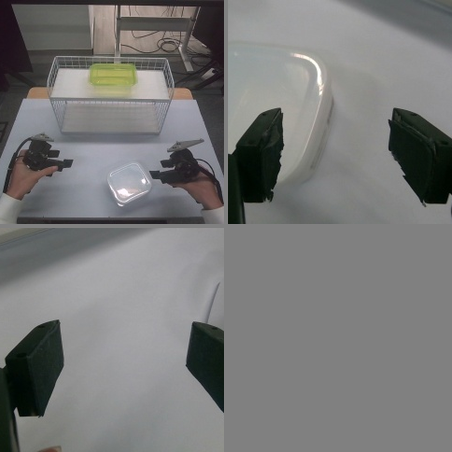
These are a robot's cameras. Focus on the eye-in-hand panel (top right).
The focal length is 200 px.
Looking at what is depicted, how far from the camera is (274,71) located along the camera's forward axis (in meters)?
0.165

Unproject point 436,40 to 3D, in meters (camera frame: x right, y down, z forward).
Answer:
(0.103, -0.077, 0.229)

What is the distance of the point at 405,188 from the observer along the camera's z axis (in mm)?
184

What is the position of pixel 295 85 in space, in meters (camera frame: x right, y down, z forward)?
(-0.035, -0.021, 0.158)

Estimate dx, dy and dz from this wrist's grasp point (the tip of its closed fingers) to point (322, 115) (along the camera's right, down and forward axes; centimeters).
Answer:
(-1.0, -0.4, 4.0)

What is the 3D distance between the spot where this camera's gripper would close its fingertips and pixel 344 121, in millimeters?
99

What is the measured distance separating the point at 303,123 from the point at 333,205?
89 millimetres

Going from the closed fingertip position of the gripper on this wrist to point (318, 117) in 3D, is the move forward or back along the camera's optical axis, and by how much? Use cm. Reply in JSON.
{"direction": "forward", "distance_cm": 3.6}

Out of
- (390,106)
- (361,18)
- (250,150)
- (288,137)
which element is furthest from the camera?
(361,18)

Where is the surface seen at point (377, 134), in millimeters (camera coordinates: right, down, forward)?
(36, 22, 202)

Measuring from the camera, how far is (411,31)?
23.7 centimetres

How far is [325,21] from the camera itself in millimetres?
260

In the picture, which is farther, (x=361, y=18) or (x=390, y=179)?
(x=361, y=18)

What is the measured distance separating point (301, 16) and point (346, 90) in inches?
5.09

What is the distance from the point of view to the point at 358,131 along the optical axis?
20.6 cm

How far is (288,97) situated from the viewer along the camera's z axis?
0.511 ft

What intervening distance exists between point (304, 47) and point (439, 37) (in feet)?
0.501

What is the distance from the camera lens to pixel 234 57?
6.89 inches

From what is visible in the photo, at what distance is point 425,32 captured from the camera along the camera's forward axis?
0.234 meters

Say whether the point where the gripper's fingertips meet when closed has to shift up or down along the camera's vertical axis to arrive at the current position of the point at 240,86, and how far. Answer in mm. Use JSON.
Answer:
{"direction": "up", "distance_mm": 28}

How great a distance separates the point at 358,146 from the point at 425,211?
7.7 cm

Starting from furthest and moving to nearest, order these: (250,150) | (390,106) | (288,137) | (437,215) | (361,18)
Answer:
(361,18), (390,106), (437,215), (288,137), (250,150)

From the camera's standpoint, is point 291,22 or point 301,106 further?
point 291,22

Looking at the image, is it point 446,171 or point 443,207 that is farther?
point 443,207

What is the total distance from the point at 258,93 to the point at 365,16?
0.556ft

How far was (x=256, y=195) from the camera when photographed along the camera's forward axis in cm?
7.0

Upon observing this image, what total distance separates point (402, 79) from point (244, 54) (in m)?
0.158
